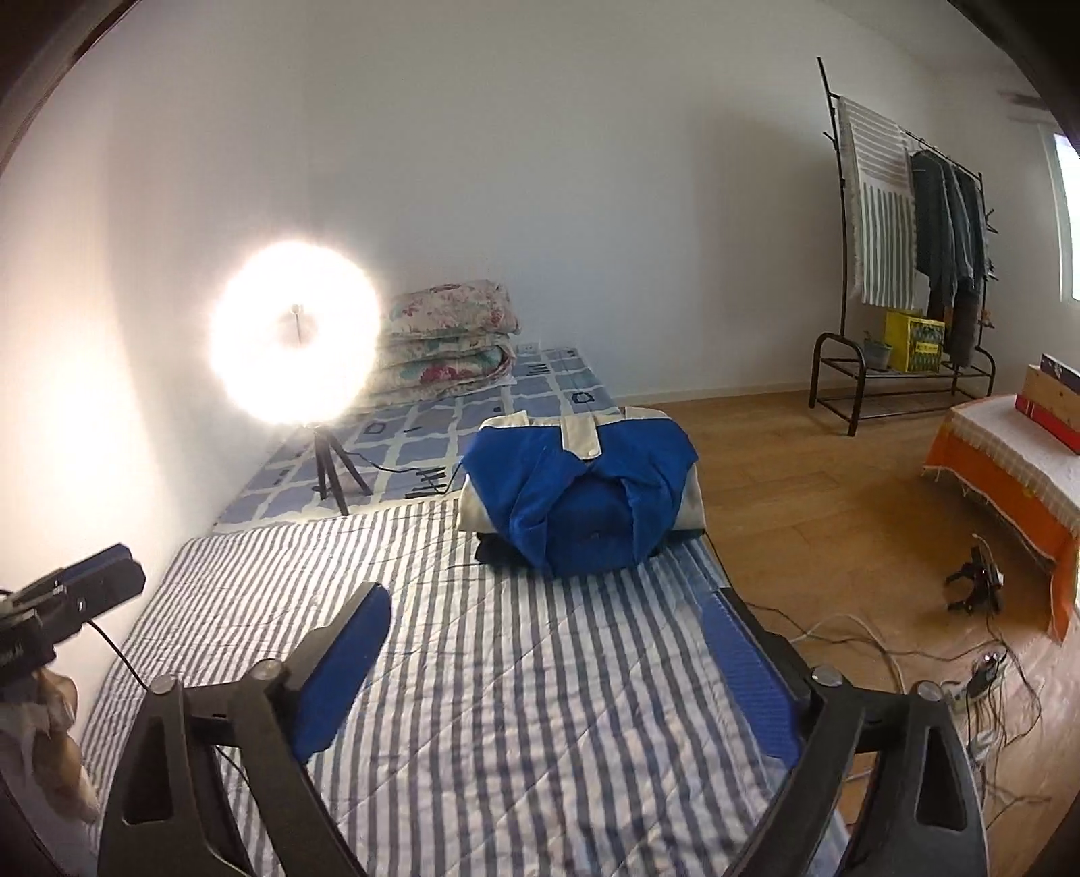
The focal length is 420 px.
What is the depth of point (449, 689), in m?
0.391
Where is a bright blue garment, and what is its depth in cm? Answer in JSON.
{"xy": [575, 516], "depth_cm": 48.8}
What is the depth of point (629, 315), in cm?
174.3
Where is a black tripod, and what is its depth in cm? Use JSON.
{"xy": [328, 446], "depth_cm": 70.9}
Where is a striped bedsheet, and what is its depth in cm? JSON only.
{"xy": [530, 723], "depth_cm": 34.0}
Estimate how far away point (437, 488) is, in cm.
80.8
